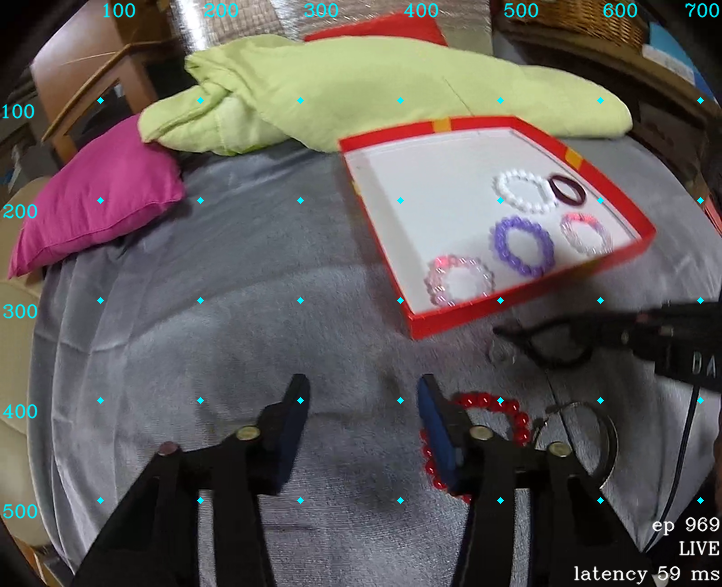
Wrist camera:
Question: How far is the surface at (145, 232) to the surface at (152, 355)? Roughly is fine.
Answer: 288 mm

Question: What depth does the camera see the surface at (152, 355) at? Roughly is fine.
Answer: 206 mm

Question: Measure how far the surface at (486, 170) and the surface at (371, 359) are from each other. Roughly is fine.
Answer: 238 mm

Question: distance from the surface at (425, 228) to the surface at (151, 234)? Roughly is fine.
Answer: 428 mm

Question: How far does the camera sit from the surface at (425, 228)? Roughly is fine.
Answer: 219 mm

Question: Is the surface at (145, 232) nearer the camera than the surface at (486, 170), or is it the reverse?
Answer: the surface at (486, 170)

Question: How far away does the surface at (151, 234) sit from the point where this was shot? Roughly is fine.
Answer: 353 mm

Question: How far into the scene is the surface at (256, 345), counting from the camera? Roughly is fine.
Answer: 189 mm

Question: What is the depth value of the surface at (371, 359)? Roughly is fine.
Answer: 169 mm

